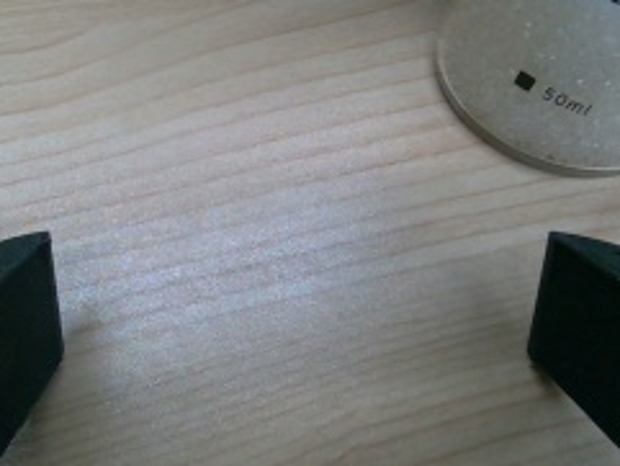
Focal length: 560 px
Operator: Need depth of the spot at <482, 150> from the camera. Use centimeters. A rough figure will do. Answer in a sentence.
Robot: The range from the camera to the spot at <482, 150> is 14 cm.
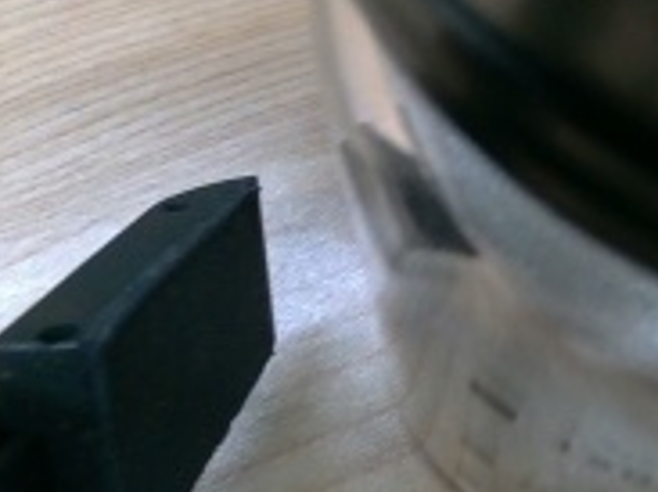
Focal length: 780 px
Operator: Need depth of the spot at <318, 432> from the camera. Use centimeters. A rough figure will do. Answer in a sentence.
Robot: The range from the camera to the spot at <318, 432> is 13 cm.
